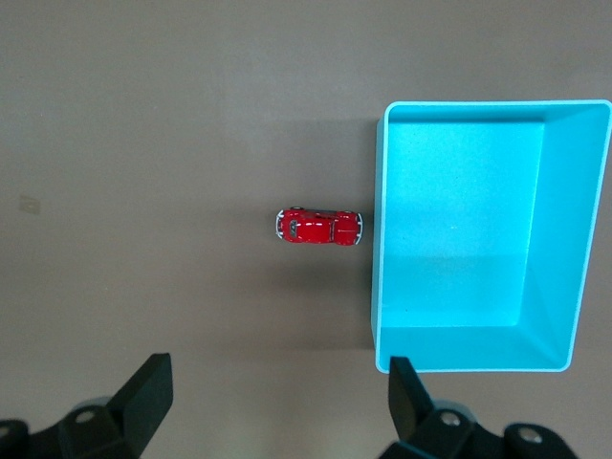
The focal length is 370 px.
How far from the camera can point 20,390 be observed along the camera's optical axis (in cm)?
57.6

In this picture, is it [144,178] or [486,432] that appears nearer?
[486,432]

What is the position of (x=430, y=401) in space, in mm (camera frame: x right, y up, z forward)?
(38, -53, 114)

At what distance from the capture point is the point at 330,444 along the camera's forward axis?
58.9 cm

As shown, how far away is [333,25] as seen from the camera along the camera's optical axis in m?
0.457

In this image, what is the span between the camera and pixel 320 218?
479 mm

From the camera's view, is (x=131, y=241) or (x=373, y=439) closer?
(x=131, y=241)

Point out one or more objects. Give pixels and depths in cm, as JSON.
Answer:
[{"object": "box", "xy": [377, 240], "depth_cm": 47.1}, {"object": "beetle", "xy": [319, 226], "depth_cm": 47.3}]

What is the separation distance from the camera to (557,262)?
46.4 cm

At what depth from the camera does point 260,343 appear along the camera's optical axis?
1.815ft

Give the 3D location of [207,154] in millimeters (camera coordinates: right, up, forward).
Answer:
(-134, 102, 494)

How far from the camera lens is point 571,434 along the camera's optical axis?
578 millimetres

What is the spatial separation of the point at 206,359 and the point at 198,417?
10.5cm

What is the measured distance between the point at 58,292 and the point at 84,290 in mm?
39

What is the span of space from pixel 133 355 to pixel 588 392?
69.8cm

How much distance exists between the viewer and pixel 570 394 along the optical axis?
1.847 feet

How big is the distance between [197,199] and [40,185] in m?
0.218

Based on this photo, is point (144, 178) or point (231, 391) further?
point (231, 391)
